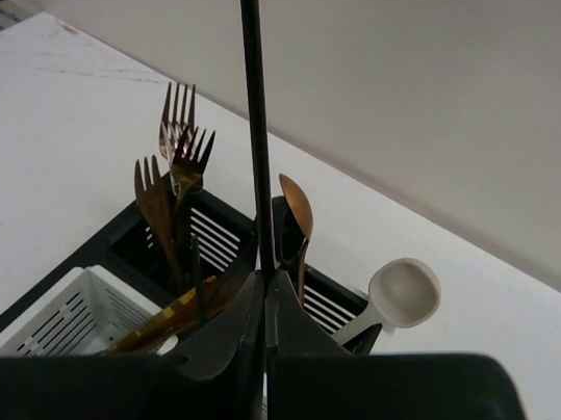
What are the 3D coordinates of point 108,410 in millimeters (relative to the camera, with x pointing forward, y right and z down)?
(31, -13, 15)

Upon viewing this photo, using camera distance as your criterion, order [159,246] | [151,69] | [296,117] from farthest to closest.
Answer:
[151,69]
[296,117]
[159,246]

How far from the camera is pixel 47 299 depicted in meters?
0.254

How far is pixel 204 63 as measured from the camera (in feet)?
1.785

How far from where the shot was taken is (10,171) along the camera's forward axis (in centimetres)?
45.4

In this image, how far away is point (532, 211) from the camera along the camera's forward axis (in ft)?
1.502

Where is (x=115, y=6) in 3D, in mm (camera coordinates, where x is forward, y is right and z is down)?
(551, -218, -268)

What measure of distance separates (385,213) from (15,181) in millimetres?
429

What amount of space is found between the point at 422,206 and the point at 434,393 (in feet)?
1.737

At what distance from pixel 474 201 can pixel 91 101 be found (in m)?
0.496

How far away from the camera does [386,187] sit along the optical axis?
539mm

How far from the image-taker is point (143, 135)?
0.520 m

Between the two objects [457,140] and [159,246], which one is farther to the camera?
[457,140]

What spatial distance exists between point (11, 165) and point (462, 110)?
48.8 cm

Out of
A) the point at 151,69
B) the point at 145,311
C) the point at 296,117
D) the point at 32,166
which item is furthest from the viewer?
the point at 151,69

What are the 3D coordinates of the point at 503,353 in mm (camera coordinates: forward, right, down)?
(436, 243, 157)

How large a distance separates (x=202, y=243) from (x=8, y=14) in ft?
1.789

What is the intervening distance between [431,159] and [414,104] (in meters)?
0.073

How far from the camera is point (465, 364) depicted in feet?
0.107

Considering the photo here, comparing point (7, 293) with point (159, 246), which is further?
point (7, 293)

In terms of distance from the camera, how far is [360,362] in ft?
0.107

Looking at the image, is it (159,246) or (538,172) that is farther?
(538,172)

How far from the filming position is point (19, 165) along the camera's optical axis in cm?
46.0
